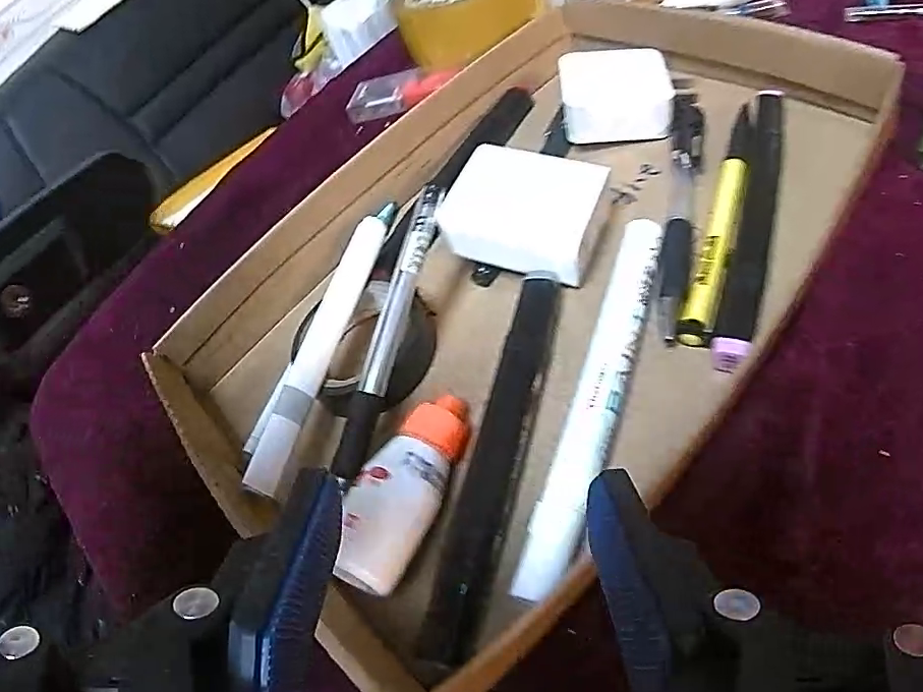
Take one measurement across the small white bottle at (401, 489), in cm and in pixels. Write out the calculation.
Real span ≈ 2.7 cm
Edge pixels: (363, 468), (439, 511)
Apparent span = √((439 − 363)² + (511 − 468)²) = 87 px
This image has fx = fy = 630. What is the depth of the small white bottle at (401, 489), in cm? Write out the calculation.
Depth = focal length × real span ÷ apparent span = 630 × 2.7 ÷ 87 = 19.6 cm
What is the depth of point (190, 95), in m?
1.080
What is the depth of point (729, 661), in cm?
6.6
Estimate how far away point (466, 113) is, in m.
0.326
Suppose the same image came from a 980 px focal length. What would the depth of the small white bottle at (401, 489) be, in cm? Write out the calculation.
Depth = focal length × real span ÷ apparent span = 980 × 2.7 ÷ 87 = 30.4 cm
